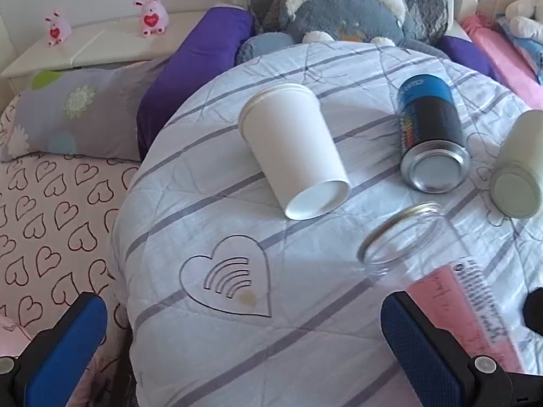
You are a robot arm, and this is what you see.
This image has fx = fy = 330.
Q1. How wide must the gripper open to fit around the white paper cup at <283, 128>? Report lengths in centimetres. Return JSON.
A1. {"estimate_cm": 6}

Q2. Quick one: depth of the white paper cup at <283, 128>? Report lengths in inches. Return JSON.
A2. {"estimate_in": 10}

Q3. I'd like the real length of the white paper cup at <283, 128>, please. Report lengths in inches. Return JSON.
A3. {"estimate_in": 4}

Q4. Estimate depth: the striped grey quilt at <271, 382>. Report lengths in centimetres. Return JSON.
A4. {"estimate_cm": 18}

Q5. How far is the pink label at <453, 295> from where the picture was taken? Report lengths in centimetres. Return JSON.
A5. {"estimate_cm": 14}

